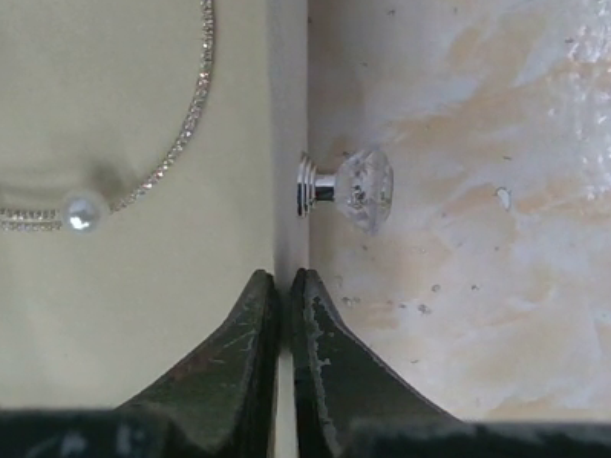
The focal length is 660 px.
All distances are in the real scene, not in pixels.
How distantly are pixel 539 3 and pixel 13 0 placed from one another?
11.7 centimetres

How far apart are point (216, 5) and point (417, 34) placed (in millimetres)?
46

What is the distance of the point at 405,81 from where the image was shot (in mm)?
155

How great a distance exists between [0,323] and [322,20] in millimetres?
128

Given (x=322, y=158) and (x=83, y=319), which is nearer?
(x=322, y=158)

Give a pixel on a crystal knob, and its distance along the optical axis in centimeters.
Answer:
(349, 184), 16.1 centimeters

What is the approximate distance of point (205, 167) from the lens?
0.518 feet

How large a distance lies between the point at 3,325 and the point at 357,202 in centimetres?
11.1

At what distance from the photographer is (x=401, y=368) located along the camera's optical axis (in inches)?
7.69

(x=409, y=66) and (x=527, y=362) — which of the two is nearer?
(x=409, y=66)

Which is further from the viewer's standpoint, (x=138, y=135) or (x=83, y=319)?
(x=83, y=319)

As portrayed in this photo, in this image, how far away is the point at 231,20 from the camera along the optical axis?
0.140 m

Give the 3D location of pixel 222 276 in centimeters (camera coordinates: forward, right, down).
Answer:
(17.3, -2.1, 1.2)

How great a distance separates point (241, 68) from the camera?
0.474ft

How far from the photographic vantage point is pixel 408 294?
18.3 centimetres

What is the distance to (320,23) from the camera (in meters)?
0.151

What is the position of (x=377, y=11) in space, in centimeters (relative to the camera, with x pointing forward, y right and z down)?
(14.8, 1.6, -4.9)

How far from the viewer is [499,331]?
18.4 centimetres
